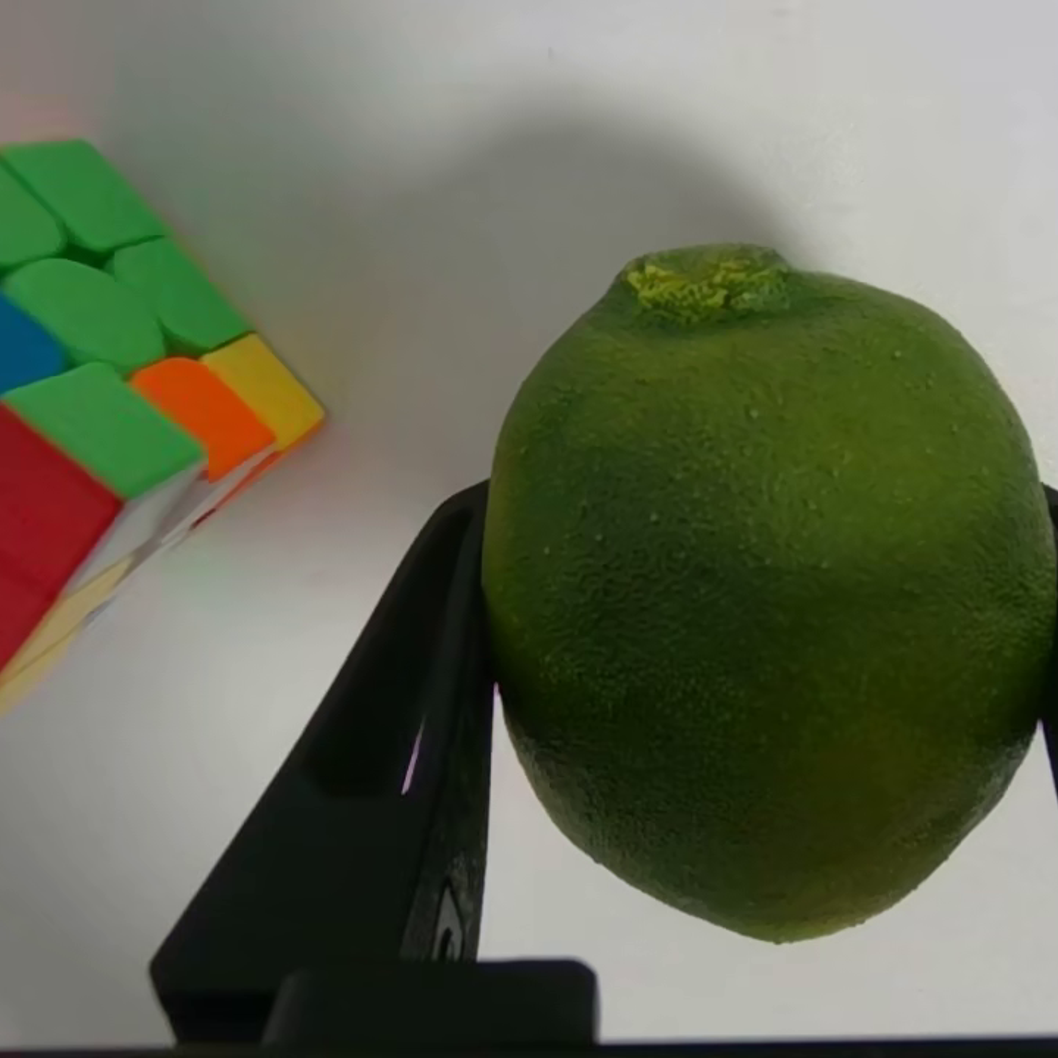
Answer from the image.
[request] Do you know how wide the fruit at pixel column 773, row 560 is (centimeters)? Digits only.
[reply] 6
